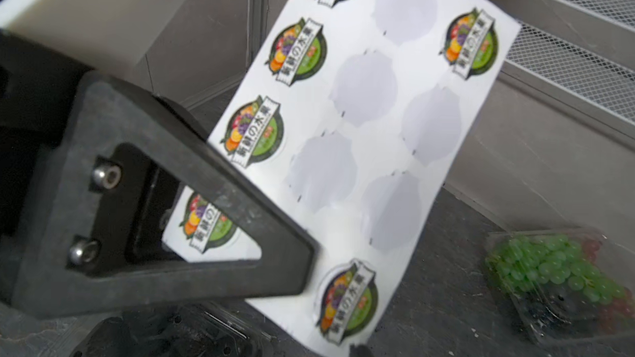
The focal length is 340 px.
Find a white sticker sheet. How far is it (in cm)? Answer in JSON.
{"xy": [349, 116], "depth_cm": 11.3}
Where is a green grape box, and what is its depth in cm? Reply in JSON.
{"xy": [563, 274], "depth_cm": 48.2}
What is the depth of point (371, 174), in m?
0.109
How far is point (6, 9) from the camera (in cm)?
9.4
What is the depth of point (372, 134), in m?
0.112
